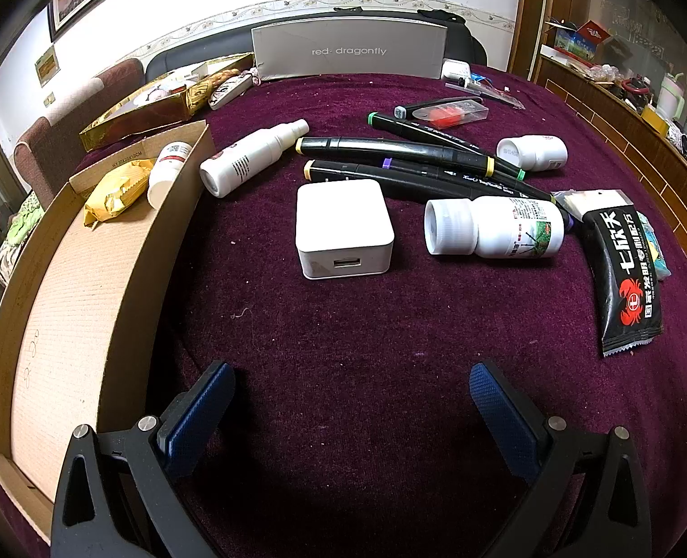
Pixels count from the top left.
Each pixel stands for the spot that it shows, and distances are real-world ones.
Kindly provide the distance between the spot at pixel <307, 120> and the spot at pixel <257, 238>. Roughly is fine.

around 16cm

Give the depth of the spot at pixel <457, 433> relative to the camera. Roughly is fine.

around 9cm

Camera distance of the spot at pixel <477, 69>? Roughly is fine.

around 40cm

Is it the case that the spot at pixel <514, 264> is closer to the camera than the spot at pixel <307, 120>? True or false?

true

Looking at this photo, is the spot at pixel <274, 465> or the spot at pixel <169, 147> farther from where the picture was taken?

the spot at pixel <169, 147>

